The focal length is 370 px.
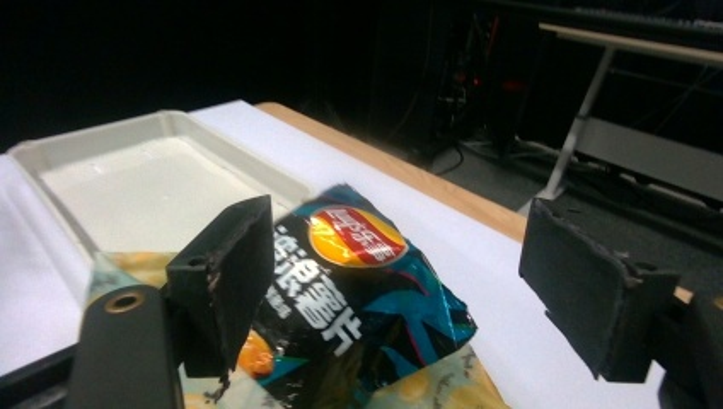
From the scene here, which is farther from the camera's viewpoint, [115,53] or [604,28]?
[115,53]

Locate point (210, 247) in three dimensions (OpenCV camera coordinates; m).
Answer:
(-0.029, 0.008, 0.071)

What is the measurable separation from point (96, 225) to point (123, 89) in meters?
0.905

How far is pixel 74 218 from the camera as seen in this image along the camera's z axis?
1.277 feet

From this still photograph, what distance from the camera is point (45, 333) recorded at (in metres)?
0.285

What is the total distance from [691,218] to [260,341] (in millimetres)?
2076

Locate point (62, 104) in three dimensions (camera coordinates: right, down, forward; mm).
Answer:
(-812, -270, 1000)

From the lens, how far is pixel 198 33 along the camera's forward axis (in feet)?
3.959

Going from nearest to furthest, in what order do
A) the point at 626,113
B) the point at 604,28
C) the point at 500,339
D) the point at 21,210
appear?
the point at 500,339
the point at 21,210
the point at 604,28
the point at 626,113

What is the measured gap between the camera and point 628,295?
0.064 metres

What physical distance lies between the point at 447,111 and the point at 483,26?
469 mm

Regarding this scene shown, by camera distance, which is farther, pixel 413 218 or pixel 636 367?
pixel 413 218

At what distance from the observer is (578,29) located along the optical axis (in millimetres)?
890

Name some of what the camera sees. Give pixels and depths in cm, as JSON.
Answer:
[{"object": "packet", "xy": [364, 290], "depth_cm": 21.1}]

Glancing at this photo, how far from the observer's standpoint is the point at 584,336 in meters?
0.076

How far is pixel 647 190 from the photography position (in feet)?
5.870

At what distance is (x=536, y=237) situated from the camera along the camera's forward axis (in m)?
0.092

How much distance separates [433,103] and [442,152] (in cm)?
37.4
